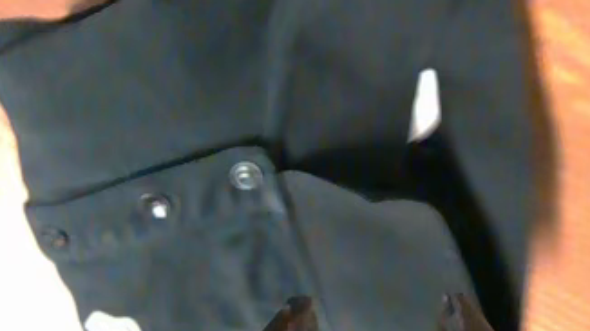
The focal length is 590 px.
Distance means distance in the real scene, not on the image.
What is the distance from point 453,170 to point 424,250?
3.7 centimetres

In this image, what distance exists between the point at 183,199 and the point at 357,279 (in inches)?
3.18

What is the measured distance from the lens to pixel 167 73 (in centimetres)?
25.0

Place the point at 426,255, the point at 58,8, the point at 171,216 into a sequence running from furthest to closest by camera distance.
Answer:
the point at 58,8, the point at 171,216, the point at 426,255

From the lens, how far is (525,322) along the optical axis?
275 millimetres

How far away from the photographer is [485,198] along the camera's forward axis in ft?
0.809

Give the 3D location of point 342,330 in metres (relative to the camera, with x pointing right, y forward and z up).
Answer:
(0.022, 0.260, -0.071)

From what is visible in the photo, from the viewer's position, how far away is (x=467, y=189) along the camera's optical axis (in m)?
0.248

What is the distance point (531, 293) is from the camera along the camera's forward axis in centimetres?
27.2

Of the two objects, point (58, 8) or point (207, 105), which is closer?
point (207, 105)

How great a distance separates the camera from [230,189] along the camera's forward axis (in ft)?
0.832

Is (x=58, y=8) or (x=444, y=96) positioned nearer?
(x=444, y=96)

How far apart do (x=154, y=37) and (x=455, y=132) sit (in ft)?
0.430

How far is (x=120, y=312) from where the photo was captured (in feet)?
0.943

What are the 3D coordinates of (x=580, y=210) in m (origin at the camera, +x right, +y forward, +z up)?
(0.131, 0.257, -0.021)

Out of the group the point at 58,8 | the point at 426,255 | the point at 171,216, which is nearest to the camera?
the point at 426,255

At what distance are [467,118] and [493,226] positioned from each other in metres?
0.049

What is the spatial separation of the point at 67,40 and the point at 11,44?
2.5cm

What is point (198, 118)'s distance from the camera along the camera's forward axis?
255mm

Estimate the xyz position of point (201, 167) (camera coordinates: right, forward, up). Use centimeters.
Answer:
(-3.8, 25.5, 0.0)

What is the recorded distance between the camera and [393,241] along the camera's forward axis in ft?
0.793

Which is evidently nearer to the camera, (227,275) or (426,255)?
(426,255)

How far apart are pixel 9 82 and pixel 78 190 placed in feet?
0.175
